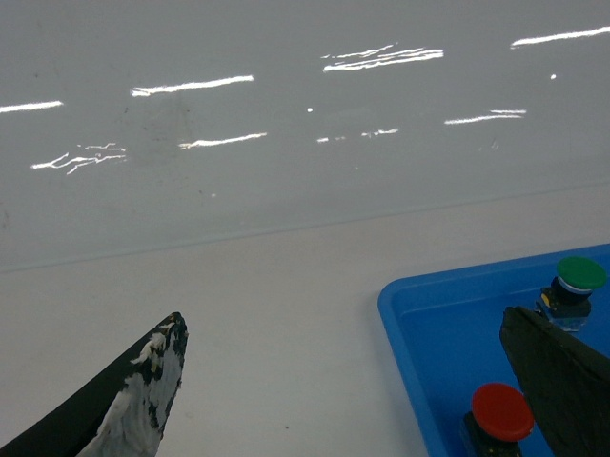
Using a camera-centered coordinate system with x right, y down, z forward, where is the green-capped button, in cm?
Answer: (23.7, 2.9, 33.8)
